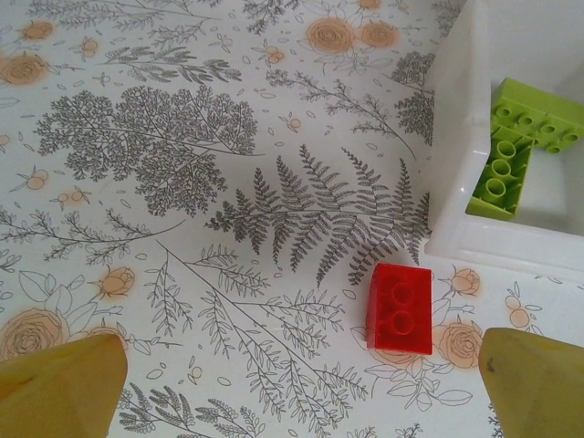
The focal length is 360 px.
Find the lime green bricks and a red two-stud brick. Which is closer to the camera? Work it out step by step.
Lime green bricks: pixel (516, 147), depth ≈ 24.8 cm
Red two-stud brick: pixel (399, 307), depth ≈ 20.2 cm
Depths: 20.2 < 24.8
Closer: red two-stud brick
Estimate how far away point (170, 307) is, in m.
0.215
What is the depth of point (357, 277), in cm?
22.8
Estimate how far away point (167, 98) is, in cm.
26.7
